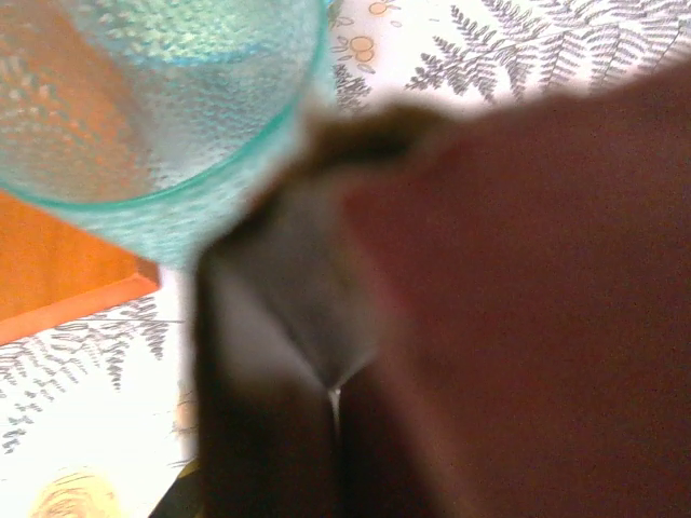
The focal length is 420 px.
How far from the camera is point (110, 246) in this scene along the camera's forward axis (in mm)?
160

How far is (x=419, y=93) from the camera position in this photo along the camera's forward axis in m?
0.190

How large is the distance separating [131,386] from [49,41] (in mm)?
118

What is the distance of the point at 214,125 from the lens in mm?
150

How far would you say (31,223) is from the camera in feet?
0.548

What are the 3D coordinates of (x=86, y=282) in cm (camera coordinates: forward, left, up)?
(15.6, 9.8, -0.8)

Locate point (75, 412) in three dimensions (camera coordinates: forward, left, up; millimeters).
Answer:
(159, 105, -58)

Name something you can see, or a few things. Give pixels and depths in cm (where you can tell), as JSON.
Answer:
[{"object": "box", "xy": [540, 269]}, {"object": "teal cup", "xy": [162, 87]}, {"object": "orange-brown block", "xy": [54, 259], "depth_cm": 16.1}]

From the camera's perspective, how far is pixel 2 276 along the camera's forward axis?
16.1cm

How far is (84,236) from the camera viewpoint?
162 millimetres

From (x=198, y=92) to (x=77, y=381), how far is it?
0.393ft

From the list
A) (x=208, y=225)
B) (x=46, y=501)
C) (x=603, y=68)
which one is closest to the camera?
(x=208, y=225)

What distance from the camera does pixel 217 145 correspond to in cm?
15.7

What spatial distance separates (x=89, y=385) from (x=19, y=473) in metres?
0.037

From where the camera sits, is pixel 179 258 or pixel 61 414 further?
pixel 61 414

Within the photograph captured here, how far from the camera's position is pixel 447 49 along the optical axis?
0.646 feet

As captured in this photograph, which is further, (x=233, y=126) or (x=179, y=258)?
(x=233, y=126)

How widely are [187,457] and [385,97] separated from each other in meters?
0.168
